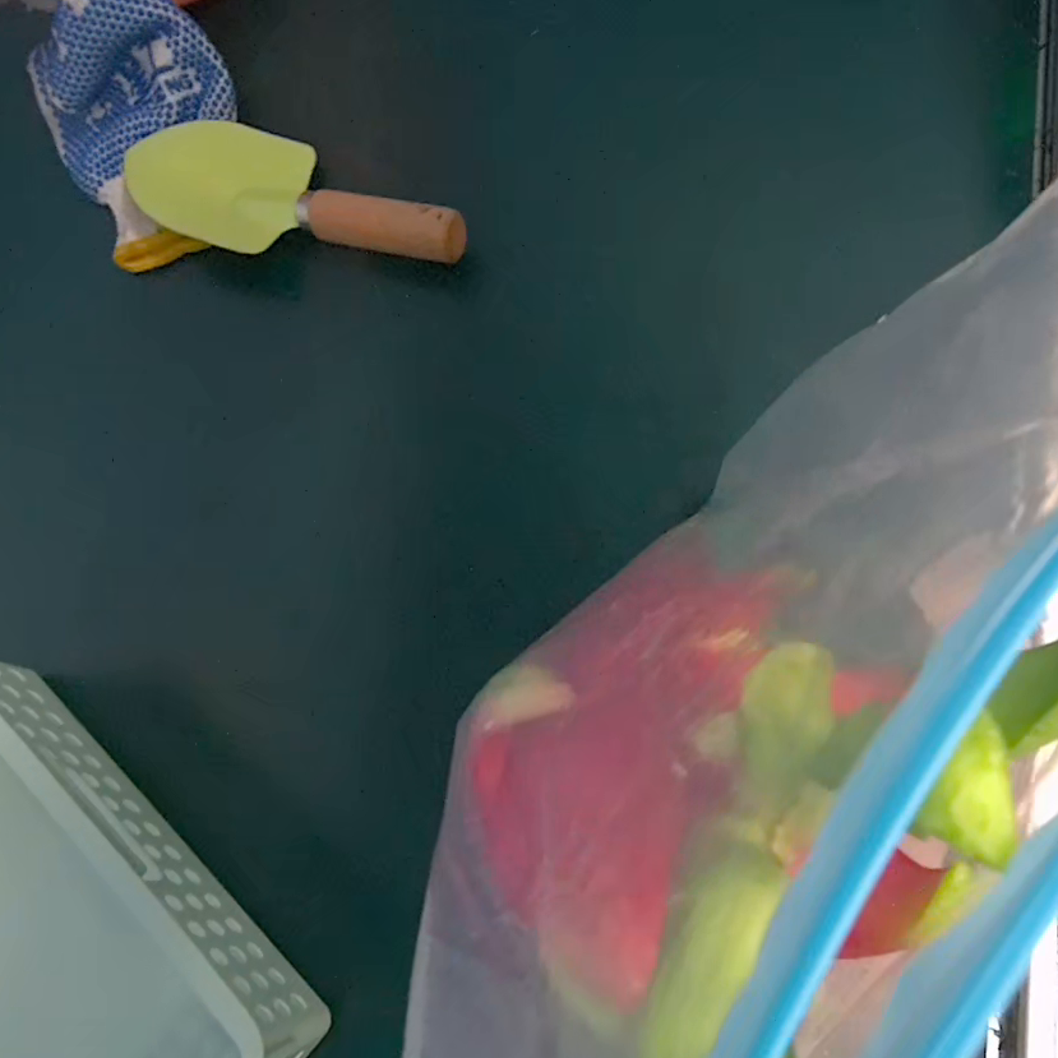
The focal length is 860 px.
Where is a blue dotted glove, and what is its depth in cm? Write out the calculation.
Pixel: (115, 58)
Edges: (49, 126), (211, 43)
Span in pixels = sqrt((211 - 49)**2 + (126 - 43)**2) = 182 px
Physical span ~ 9.5 cm
Distance = focal length * physical span / span in pixels = 860 * 9.5 / 182 = 44.9 cm
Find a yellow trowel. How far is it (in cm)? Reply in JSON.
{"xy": [234, 189], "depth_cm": 42.9}
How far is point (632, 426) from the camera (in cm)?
40.9
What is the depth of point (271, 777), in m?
0.408
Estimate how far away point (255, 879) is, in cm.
40.2
